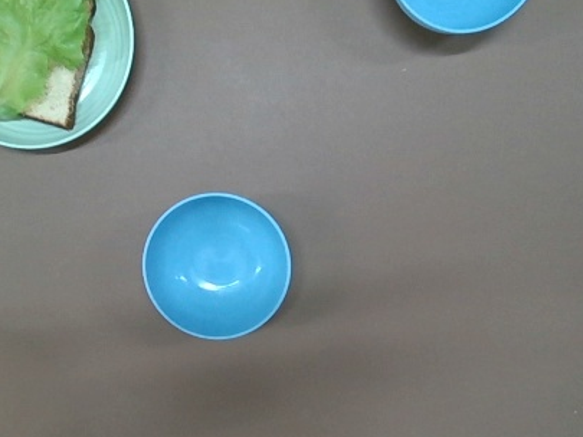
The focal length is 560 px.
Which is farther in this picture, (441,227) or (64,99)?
(441,227)

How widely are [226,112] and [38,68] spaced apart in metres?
0.18

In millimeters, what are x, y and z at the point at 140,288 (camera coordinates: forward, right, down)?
(556, -154, 71)

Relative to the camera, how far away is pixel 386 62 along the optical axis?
1.827 feet

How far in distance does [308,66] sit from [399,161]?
5.01 inches

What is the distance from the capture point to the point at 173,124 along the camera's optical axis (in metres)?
0.55

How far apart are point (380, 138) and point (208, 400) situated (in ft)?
1.05

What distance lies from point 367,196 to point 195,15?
0.24 m

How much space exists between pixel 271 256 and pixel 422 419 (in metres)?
0.24

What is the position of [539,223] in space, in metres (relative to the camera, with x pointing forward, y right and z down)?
(0.575, 0.247, 0.006)

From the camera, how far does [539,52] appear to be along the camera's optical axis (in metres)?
0.56

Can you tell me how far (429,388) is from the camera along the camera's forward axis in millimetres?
578

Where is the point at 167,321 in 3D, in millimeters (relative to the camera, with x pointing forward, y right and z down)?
(559, -127, 105)

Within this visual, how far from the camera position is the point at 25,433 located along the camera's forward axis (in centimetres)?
55.6

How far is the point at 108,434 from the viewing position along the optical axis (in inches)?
22.12

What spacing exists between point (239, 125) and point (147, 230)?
13.8 centimetres

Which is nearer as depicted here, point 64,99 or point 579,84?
point 64,99

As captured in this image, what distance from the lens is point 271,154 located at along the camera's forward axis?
1.824 ft

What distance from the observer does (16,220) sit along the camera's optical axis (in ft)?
1.78

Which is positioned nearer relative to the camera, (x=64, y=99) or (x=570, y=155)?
(x=64, y=99)

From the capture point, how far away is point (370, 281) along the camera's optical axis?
0.57m
